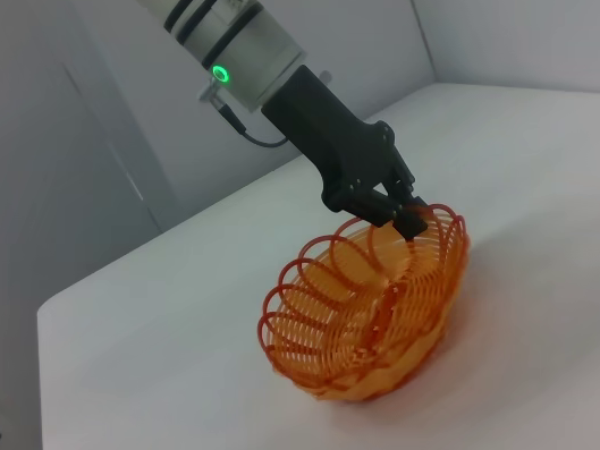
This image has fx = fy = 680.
point-to-point distance the basket at <365, 305>–the point at <596, 168>	22 centimetres
point-to-point distance the point at <592, 255>–the point at <438, 413>	15 centimetres
3D distance between the point at <145, 161> and the point at <357, 382>	62 centimetres
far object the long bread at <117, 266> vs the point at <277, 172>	Can't see any long bread
